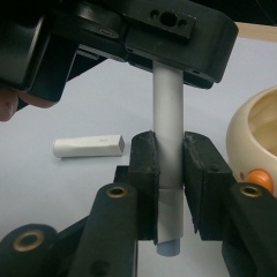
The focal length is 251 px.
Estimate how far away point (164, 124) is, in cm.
9.2
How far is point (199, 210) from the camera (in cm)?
7.6
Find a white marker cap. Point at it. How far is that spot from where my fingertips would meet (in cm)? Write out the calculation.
Where the fingertips would meet: pixel (165, 157), depth ~ 11.2 cm
White marker cap: pixel (88, 146), depth ~ 30.2 cm
Ahead = object depth - fingertip depth = 30.2 - 11.2 = 19.0 cm
Right of the fingertips ~ -7.8 cm
Down from the fingertips ~ 0.0 cm
Straight-line distance = sqrt(ahead**2 + right**2 + down**2) = sqrt(19.0**2 + (-7.8)**2 + 0.0**2) = 20.5 cm
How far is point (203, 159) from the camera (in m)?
0.080
